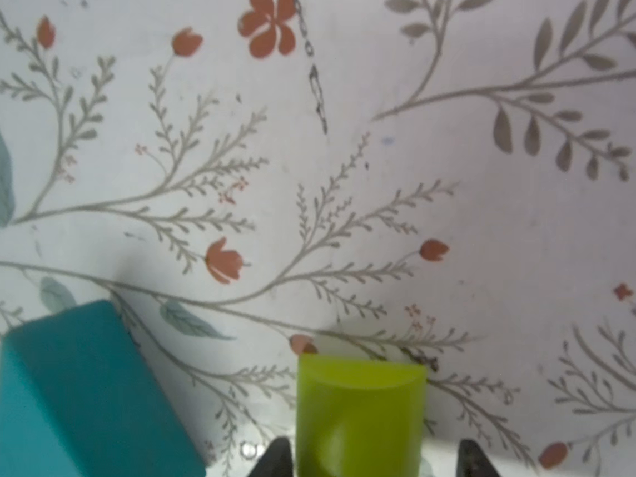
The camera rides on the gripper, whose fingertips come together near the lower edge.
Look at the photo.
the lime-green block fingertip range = 2 centimetres
